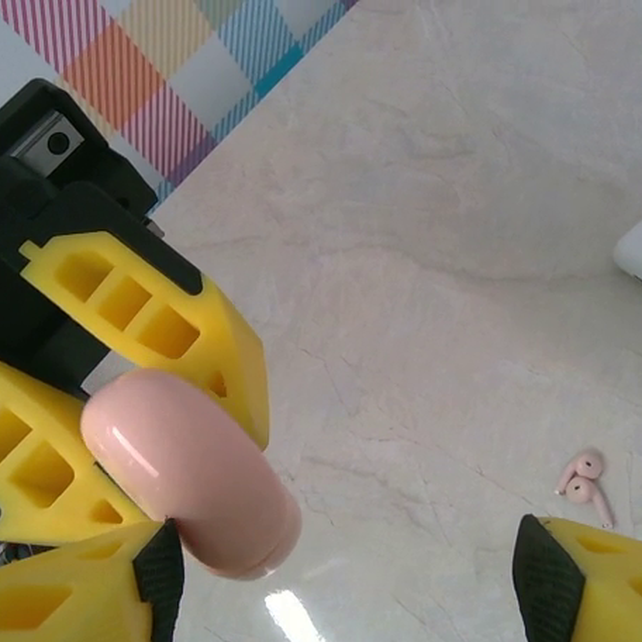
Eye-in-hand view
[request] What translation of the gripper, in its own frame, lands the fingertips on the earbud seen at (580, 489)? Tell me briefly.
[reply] The gripper should go 145mm right, 157mm down and 193mm forward.
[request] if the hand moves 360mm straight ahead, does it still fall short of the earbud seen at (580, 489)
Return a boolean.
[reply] False
